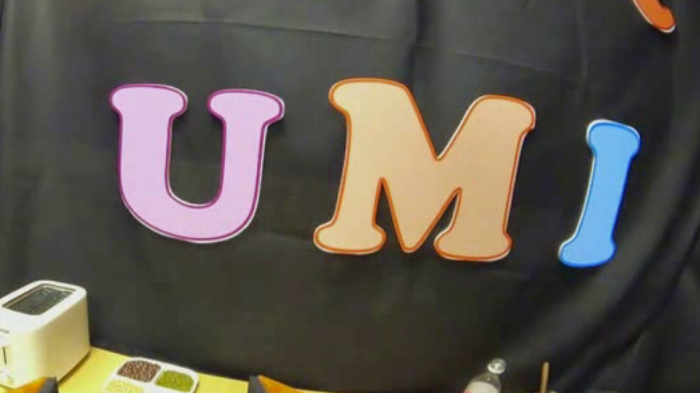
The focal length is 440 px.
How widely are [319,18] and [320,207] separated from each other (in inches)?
13.90

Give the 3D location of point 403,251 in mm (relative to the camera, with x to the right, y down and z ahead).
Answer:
(94, 101, 712)

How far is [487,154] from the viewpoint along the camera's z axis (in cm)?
69.0

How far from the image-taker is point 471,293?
0.745 meters

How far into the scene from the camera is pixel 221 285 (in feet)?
2.301

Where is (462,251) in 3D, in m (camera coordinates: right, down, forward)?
(0.201, 0.103, 0.721)

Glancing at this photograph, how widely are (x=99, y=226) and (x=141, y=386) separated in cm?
34.5

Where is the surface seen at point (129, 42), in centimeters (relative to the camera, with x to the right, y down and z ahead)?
(-36.8, -32.2, 64.1)

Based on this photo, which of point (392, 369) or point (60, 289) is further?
point (392, 369)

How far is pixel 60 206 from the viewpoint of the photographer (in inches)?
25.93

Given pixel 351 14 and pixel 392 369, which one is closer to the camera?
pixel 351 14

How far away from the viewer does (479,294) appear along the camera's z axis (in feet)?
2.453

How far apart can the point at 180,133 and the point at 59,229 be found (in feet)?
1.074

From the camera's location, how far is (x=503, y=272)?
2.435 feet

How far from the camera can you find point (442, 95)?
26.86 inches

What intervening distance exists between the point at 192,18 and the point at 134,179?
1.123 ft

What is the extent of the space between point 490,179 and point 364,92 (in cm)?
26.2

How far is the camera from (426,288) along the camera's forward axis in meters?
0.732

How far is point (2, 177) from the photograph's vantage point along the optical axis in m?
0.641

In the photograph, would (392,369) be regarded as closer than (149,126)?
No

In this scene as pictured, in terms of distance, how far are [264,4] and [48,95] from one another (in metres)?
0.455
